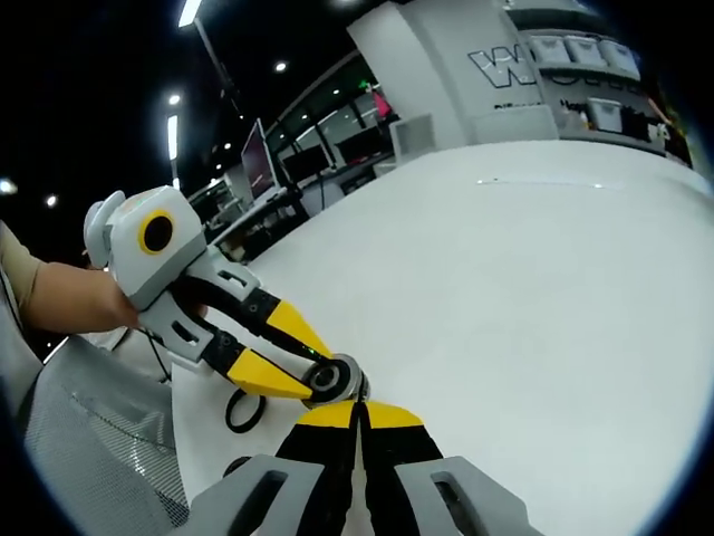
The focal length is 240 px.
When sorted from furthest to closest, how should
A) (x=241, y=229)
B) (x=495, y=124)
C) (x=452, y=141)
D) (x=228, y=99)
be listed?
(x=228, y=99), (x=452, y=141), (x=495, y=124), (x=241, y=229)

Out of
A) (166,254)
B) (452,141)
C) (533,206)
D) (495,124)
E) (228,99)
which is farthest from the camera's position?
(228,99)

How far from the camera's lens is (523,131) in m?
0.681

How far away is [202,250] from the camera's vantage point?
0.150 m

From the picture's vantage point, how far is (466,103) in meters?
1.505

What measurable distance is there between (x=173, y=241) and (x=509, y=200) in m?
0.374

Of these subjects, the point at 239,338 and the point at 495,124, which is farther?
the point at 495,124

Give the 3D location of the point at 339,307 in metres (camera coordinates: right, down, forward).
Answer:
(-0.019, 0.023, 0.226)

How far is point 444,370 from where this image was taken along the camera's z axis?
4.97 inches

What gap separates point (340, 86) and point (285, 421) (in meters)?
3.965

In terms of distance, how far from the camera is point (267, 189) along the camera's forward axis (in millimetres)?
660

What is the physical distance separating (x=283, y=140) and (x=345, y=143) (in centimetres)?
148.1

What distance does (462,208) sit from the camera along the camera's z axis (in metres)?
0.305

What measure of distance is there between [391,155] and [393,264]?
2.080 metres

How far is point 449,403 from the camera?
0.354 ft

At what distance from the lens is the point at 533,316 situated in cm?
12.3

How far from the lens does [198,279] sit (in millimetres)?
143

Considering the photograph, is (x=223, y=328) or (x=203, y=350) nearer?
(x=203, y=350)

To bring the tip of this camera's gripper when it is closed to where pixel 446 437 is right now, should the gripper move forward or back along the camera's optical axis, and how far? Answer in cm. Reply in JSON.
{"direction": "back", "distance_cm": 3.3}

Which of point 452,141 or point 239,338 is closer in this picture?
point 239,338

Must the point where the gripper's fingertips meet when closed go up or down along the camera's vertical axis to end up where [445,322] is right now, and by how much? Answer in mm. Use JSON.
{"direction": "up", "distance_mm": 34}

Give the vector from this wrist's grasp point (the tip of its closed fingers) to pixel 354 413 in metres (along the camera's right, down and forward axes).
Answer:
(-0.006, -0.009, -0.039)

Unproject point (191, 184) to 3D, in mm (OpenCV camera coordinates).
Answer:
(-3317, -1940, 3483)

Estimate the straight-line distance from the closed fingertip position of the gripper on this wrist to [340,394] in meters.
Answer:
0.015

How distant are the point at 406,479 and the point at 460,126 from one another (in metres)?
2.367

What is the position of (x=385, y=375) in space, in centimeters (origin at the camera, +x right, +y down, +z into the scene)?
(1.6, 5.9, 14.1)

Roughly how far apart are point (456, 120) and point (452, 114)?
66 millimetres
